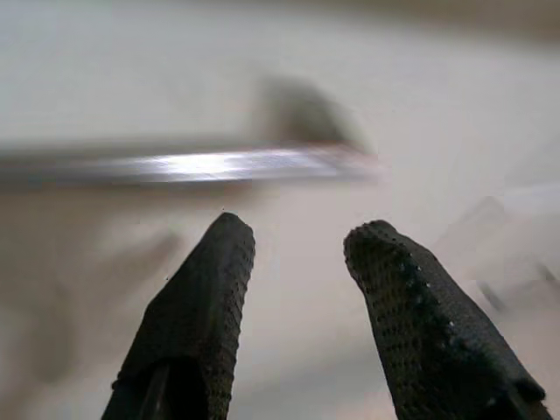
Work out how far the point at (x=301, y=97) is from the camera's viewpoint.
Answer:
5 inches
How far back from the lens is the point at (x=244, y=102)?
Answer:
4 inches
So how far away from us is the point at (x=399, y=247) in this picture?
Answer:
3 inches
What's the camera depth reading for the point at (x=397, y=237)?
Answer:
3 inches
